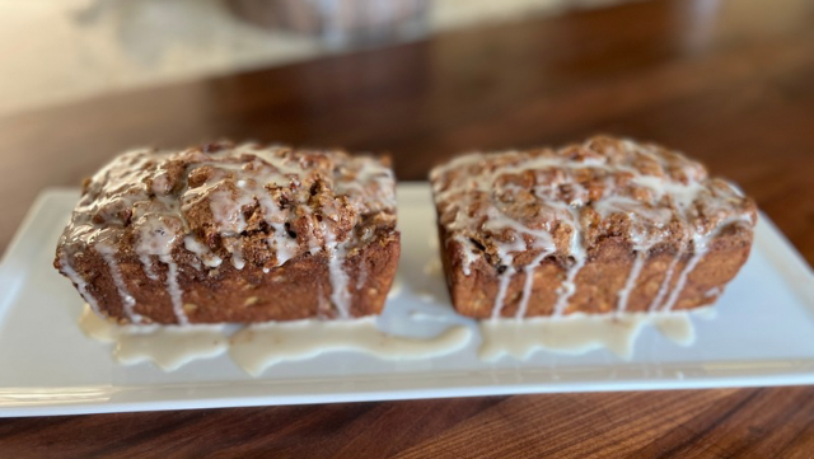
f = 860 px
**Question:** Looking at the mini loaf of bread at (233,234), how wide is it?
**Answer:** About 7.3cm

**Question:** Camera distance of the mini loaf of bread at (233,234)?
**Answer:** About 34.3cm

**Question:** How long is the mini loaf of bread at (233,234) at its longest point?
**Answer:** About 14.0cm

